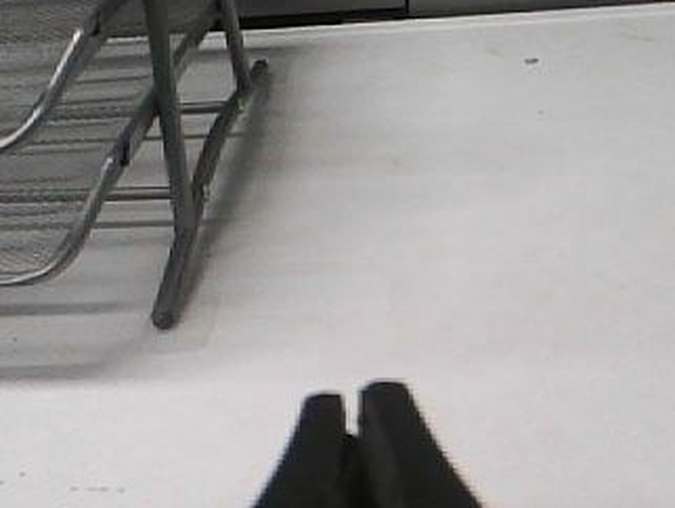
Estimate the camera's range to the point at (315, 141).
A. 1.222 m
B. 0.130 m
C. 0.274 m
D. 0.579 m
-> D
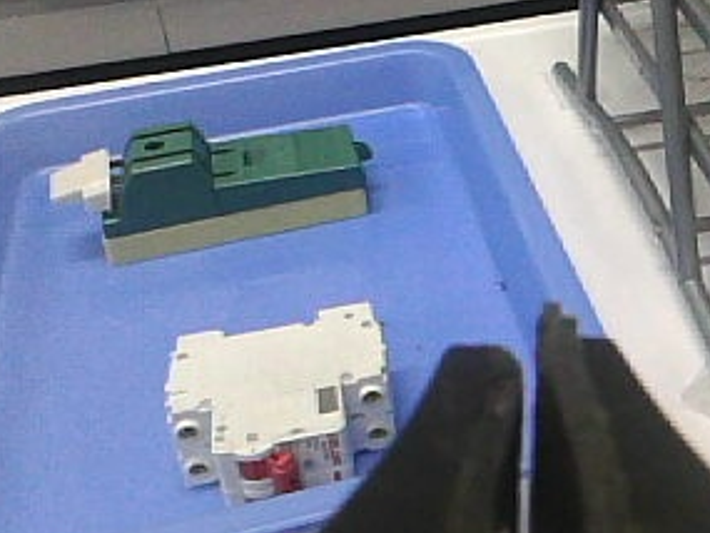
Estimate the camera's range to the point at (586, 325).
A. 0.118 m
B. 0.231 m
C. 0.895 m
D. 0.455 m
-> D
